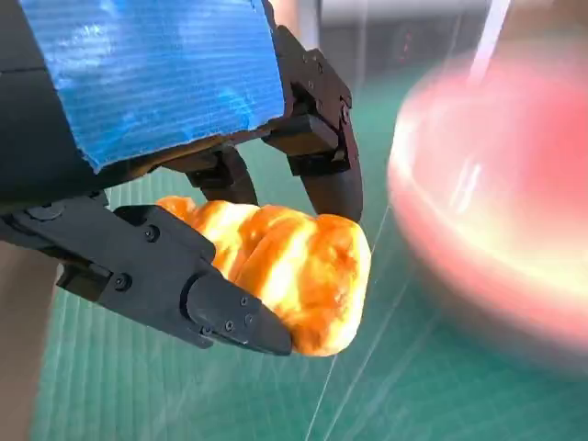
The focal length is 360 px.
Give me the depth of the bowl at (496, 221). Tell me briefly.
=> About 268 millimetres from the camera.
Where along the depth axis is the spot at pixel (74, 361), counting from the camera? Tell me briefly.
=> 235 millimetres from the camera.
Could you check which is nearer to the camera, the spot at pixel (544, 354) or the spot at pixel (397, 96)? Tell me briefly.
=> Should be the spot at pixel (544, 354).
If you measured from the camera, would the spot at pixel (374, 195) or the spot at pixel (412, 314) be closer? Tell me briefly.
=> Closer: the spot at pixel (412, 314)
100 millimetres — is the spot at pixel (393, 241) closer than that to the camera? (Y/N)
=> N
